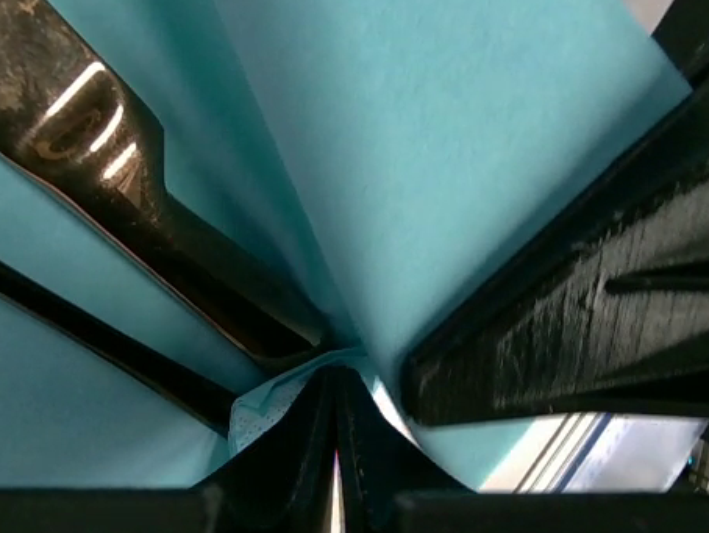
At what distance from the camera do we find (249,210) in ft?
0.402

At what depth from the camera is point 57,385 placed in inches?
4.39

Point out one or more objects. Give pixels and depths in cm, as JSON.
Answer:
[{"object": "utensils", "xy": [53, 74], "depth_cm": 8.9}]

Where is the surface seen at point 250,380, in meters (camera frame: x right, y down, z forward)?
(-0.026, 0.028, 0.147)

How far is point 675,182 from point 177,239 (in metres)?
0.082

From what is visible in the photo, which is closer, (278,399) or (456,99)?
(456,99)

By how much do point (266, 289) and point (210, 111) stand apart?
0.044 meters

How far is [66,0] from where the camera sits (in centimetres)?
8.7

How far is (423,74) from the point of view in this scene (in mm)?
79

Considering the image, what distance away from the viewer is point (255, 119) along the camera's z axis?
4.21 inches

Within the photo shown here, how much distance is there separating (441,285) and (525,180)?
0.018 metres

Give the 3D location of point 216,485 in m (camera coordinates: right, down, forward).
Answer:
(-0.018, 0.028, 0.077)

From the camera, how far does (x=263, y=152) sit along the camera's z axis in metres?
0.113

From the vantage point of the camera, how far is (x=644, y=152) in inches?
3.26

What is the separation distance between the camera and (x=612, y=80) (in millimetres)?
82

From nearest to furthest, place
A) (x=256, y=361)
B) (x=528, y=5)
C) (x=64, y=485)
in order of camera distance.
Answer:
(x=528, y=5), (x=64, y=485), (x=256, y=361)

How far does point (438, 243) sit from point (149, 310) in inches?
2.41
